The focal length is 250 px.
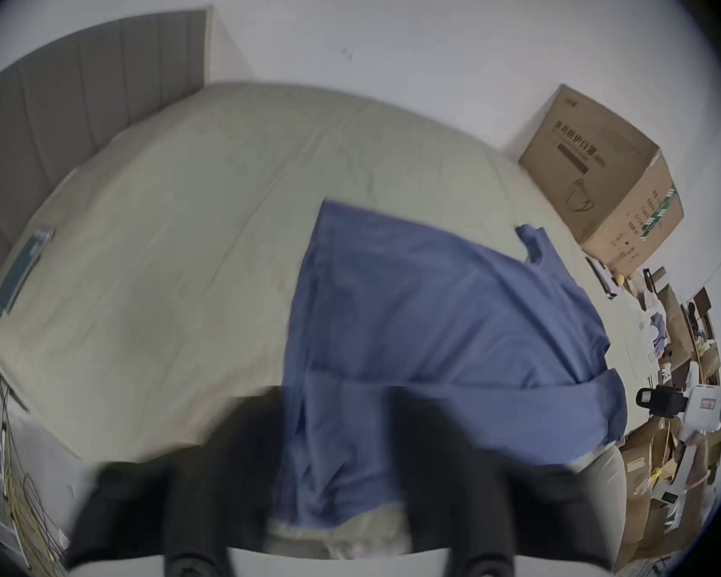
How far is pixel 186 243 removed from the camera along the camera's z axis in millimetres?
238

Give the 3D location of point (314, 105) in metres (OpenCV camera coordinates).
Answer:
(-0.129, -0.557, 0.602)

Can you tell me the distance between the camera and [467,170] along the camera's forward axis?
1.923 feet

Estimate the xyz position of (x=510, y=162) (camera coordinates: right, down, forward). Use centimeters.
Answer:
(67.0, -54.1, 86.3)

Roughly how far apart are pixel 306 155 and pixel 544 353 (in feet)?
1.587

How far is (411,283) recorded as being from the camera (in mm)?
234

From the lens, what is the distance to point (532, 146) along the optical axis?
86.9cm

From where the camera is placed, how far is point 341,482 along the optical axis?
0.392 feet

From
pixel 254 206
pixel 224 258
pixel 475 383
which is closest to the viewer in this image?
pixel 475 383

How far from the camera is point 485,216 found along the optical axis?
458mm

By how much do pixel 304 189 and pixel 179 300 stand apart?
0.240 m

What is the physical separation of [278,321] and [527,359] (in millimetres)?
267

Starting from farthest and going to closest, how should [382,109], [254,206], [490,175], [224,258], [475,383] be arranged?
1. [382,109]
2. [490,175]
3. [254,206]
4. [224,258]
5. [475,383]

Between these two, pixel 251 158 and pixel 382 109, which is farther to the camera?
pixel 382 109

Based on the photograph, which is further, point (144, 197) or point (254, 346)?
point (144, 197)

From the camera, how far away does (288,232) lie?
0.952 feet

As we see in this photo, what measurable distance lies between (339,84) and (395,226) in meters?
0.848

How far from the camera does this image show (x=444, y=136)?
72.4cm

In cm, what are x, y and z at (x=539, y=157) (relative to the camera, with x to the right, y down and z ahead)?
(83.1, -58.3, 82.4)

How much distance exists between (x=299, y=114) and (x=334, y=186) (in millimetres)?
351

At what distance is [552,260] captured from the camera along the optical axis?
419 mm

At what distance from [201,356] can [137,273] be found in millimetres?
134
